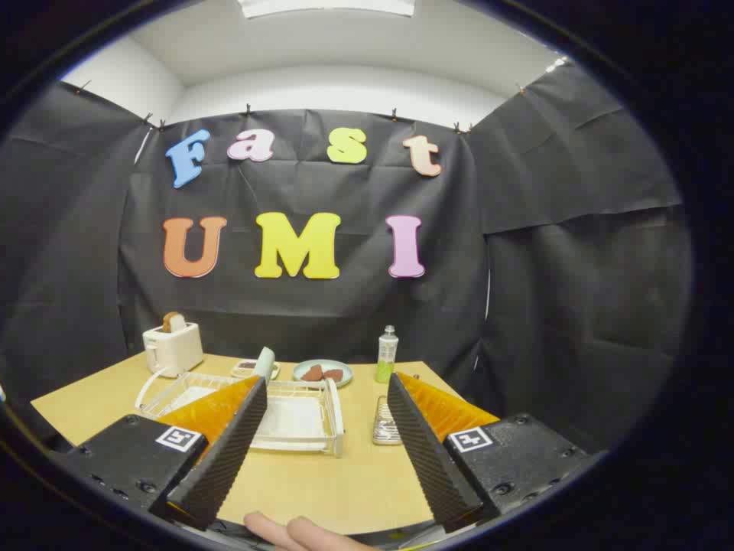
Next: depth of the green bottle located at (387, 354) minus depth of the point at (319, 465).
Approx. 0.424 m
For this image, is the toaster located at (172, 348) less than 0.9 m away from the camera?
Yes
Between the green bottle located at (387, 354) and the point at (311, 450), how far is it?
Approx. 0.429 m
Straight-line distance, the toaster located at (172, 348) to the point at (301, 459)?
Approx. 0.525 m
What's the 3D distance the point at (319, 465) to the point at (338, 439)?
Approx. 0.077 m
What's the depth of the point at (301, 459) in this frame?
Approx. 0.316 m
